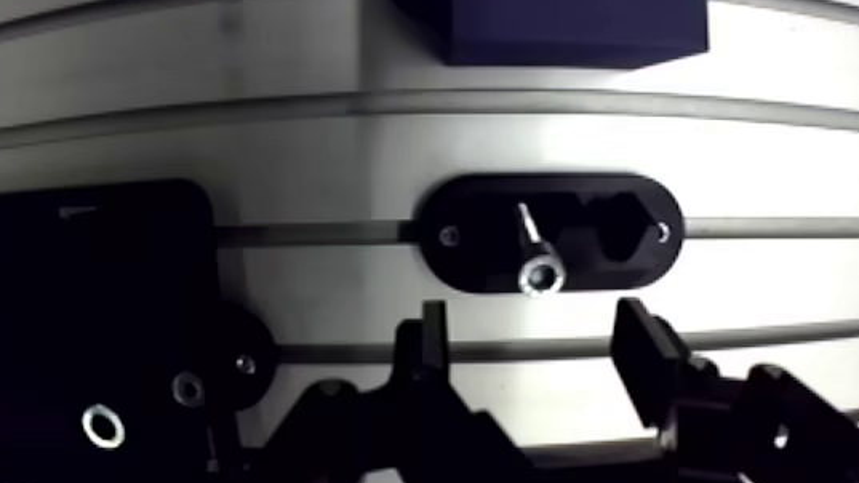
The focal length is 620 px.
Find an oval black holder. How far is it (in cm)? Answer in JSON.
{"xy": [471, 251], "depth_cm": 22.6}
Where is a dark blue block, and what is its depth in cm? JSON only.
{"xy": [575, 5], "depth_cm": 15.3}
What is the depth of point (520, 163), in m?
0.23
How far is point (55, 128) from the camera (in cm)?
23.2
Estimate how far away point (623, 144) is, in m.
0.23
